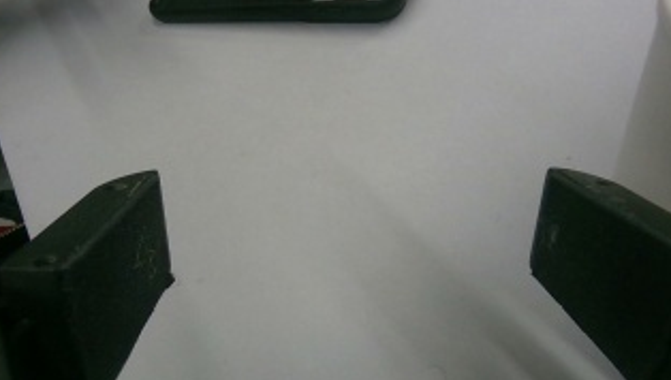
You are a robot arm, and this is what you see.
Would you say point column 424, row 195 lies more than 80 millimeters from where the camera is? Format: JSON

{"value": true}

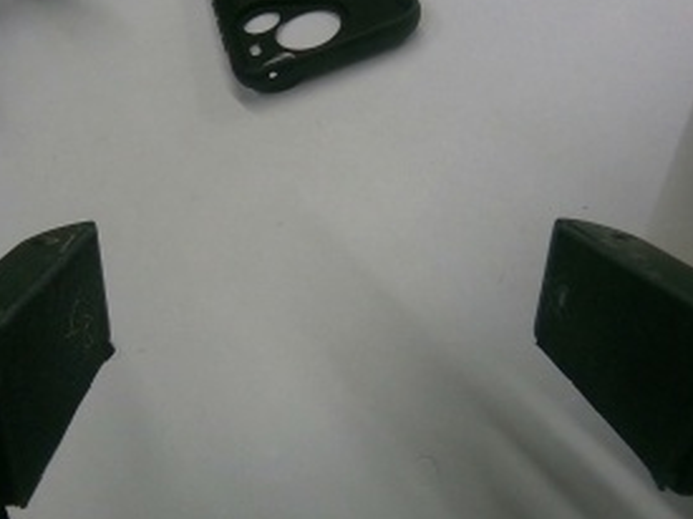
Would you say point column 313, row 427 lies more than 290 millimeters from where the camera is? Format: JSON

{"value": false}

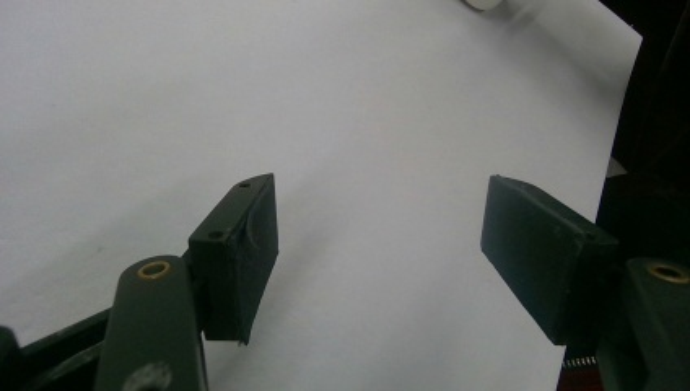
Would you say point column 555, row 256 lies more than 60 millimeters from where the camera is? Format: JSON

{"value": true}

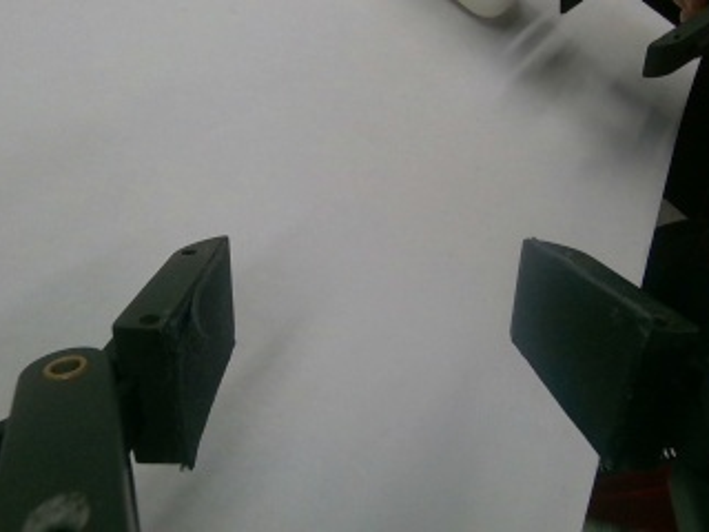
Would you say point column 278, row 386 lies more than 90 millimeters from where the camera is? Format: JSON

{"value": true}

